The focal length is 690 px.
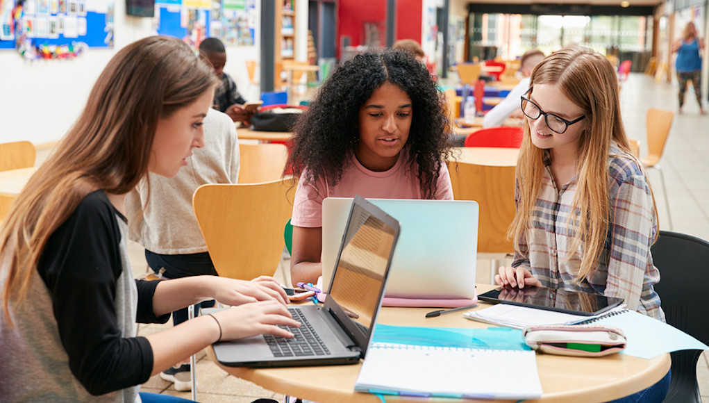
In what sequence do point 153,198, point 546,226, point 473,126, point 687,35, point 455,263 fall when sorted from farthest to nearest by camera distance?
point 687,35
point 473,126
point 153,198
point 546,226
point 455,263

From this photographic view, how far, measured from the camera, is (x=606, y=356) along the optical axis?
1.28 meters

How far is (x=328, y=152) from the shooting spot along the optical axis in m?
2.07

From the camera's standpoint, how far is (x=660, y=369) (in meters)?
1.25

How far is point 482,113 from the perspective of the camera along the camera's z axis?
22.7 feet

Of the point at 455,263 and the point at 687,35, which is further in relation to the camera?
the point at 687,35

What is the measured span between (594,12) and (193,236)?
30653 mm

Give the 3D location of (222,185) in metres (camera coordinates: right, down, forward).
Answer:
(-0.47, -0.06, 2.46)

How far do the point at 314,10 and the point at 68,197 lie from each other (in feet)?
55.6

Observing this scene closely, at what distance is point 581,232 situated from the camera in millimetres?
1731

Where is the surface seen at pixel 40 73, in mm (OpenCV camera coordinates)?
(-2930, -1190, 6441)

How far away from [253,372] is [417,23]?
18576mm

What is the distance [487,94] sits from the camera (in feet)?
29.1

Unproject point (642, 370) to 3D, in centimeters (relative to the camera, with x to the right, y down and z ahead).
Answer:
(51, 30, 122)

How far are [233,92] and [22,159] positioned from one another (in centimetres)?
222

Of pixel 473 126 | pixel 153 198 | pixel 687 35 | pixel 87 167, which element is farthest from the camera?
pixel 687 35

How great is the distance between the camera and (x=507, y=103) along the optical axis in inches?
186

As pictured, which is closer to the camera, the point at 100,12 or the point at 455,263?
the point at 455,263

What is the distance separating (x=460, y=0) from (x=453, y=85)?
10.2 m

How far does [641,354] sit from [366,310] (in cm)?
53

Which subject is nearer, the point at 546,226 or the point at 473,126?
the point at 546,226

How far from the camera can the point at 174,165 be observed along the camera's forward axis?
1.25 m

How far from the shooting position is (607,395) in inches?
45.1
